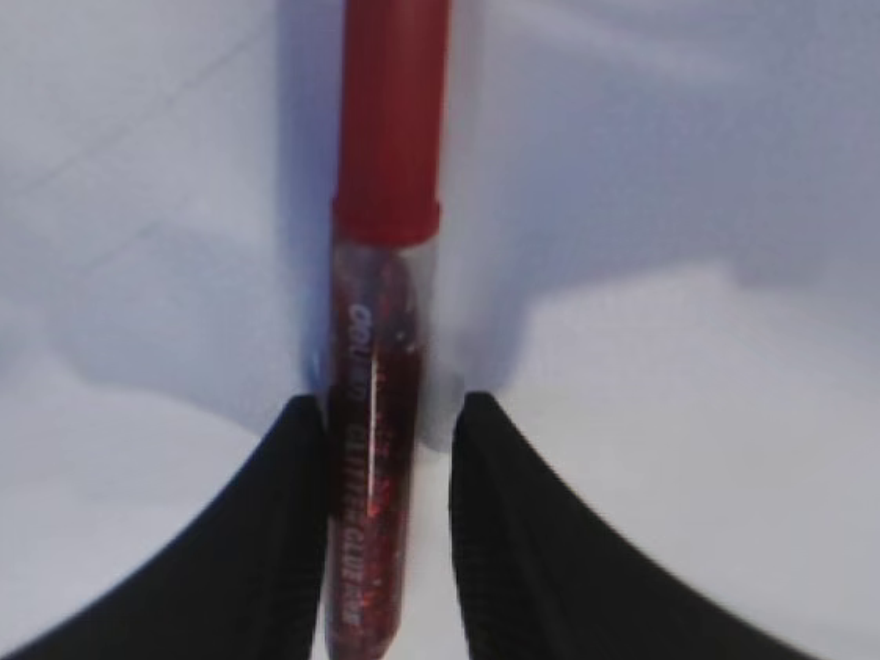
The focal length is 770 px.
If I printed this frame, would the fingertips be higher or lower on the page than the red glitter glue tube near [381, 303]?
lower

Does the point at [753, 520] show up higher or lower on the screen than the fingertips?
lower

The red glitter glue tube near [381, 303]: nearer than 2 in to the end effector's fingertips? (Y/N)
Y

